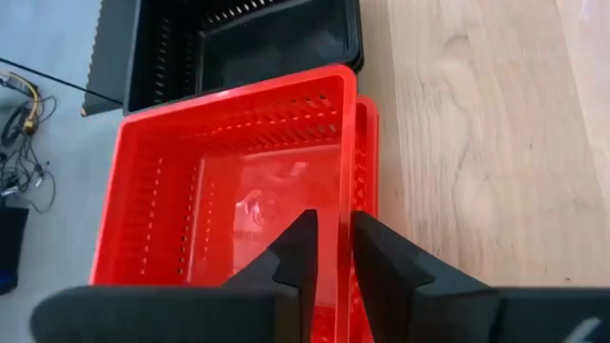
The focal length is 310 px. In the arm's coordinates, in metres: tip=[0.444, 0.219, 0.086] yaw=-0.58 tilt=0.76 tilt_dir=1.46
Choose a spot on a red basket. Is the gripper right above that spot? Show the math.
Red basket: at (229, 181)
Where the gripper would land: (379, 246)
Error right in the picture ≈ -0.099 m
Error up in the picture ≈ 0.047 m
Picture right, in the arm's axes = (cos(yaw), sin(yaw)) = (cos(-0.58), sin(-0.58)) = (0.836, -0.548)
Picture up, in the arm's axes = (-sin(yaw), cos(yaw)) = (0.548, 0.836)
Move = error right × picture right + error up × picture up = -0.099 × (0.836, -0.548) + 0.047 × (0.548, 0.836) = (-0.057, 0.094) m
Goal = tip + move = (0.444, 0.219) + (-0.057, 0.094) = (0.387, 0.313) m
Length of the move = √((-0.057)² + 0.094²) = 0.110 m
Lined up (within 0.02 m)? 0.110 ≥ 0.02, so no
